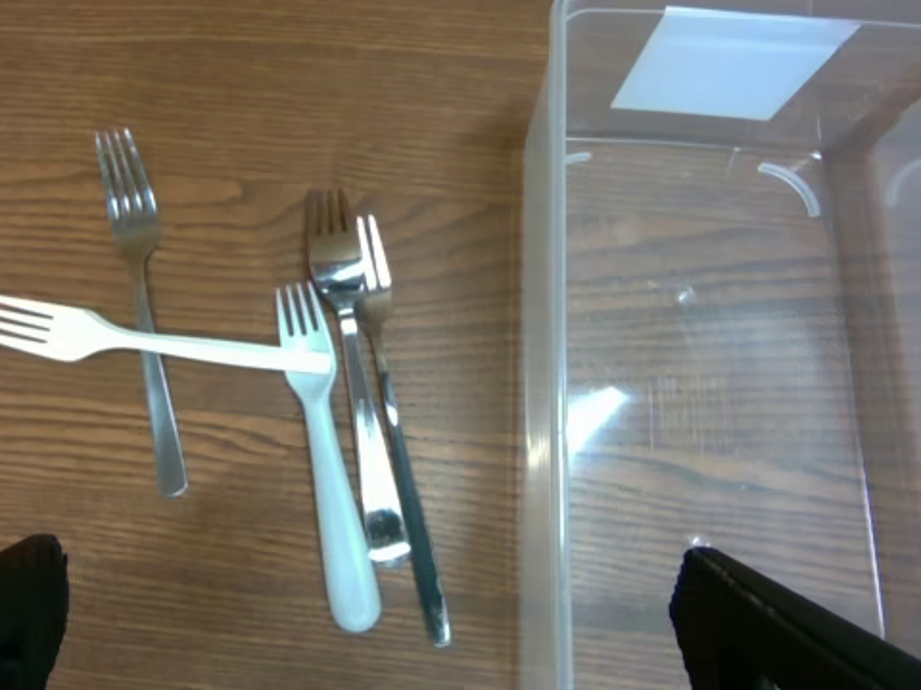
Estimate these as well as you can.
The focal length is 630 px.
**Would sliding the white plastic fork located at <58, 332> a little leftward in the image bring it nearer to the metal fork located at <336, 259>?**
no

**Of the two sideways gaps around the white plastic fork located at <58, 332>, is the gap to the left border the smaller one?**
yes

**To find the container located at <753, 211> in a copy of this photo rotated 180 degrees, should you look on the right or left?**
left

